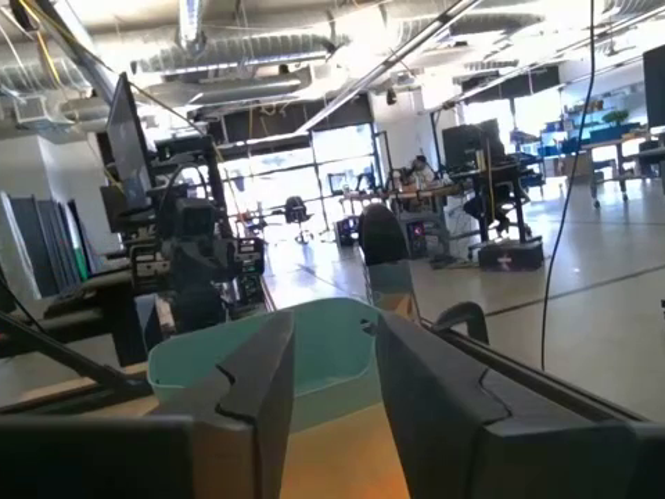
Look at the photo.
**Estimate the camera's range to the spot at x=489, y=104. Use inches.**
Its depth is about 220.1 in.

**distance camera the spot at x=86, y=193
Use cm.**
Estimated at 524.5 cm.

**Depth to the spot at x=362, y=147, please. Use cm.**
About 549.8 cm from the camera.

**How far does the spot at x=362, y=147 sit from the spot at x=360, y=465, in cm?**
It's about 526.7 cm.

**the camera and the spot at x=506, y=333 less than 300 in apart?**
Yes

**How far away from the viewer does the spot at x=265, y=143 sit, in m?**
The camera is 5.365 m from the spot at x=265, y=143.

